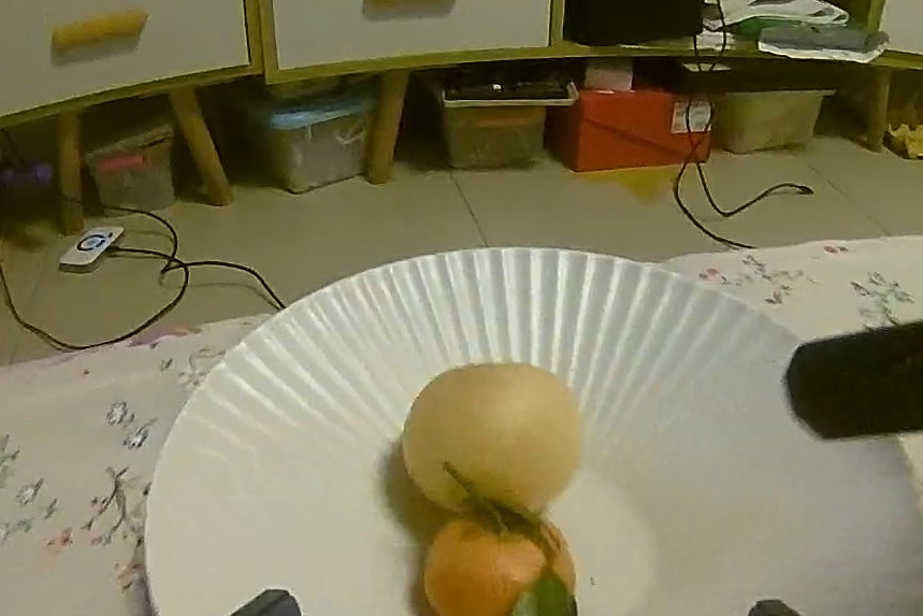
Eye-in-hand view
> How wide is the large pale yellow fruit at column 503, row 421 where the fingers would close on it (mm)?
49 mm
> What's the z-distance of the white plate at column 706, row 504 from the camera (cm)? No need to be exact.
24 cm
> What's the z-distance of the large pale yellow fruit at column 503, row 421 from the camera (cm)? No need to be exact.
21 cm
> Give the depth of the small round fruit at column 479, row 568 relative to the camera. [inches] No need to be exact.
8 in
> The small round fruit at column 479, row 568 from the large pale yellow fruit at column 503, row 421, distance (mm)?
41 mm
